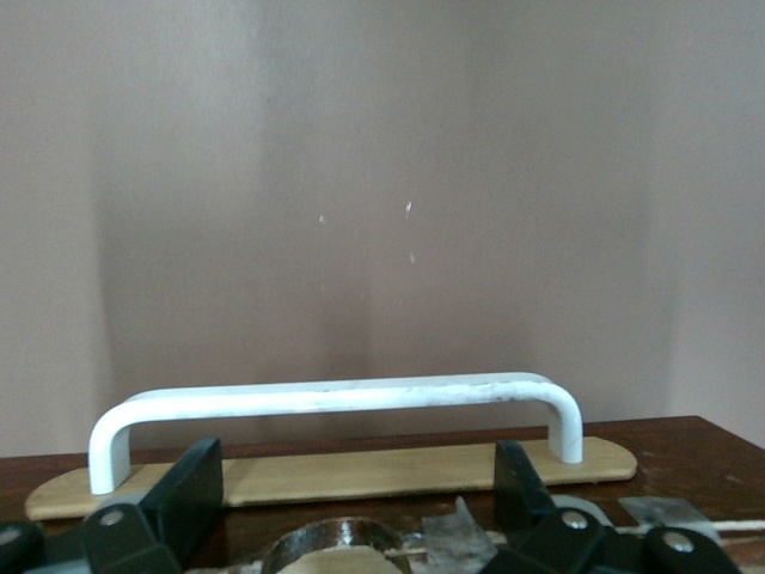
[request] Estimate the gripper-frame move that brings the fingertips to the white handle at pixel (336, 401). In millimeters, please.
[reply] Left by 9 millimetres, up by 20 millimetres, forward by 14 millimetres.
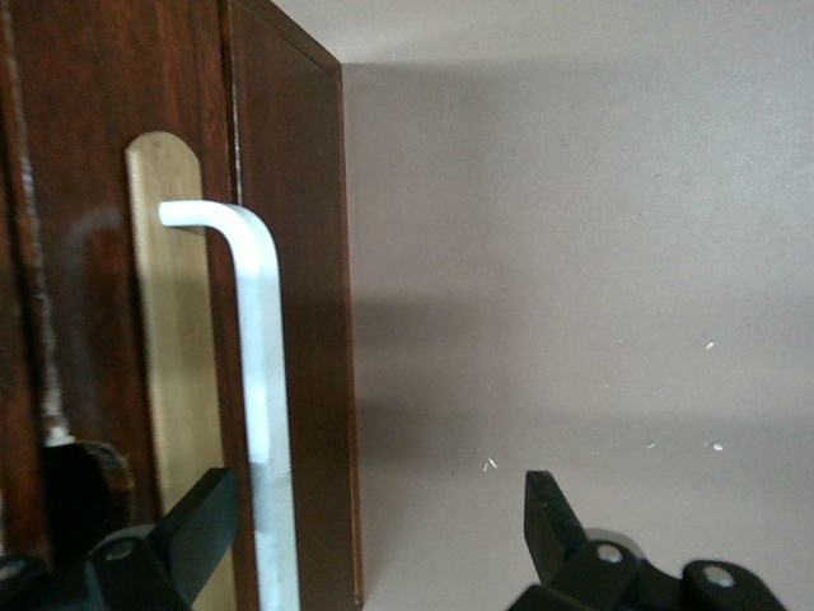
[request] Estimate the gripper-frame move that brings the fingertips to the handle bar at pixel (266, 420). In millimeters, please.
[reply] Left by 33 millimetres, up by 31 millimetres, back by 14 millimetres.
